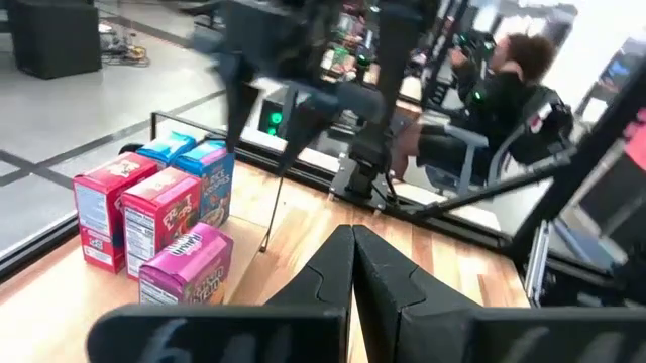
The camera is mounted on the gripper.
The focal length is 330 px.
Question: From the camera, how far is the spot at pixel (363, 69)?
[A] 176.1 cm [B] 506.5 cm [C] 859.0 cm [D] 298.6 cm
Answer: A

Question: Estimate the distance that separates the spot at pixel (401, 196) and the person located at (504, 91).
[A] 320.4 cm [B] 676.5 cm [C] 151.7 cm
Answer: C

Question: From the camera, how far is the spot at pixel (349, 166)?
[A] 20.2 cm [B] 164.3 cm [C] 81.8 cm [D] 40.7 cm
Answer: C

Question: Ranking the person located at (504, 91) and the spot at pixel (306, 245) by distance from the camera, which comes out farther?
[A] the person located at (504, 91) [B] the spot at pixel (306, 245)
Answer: A

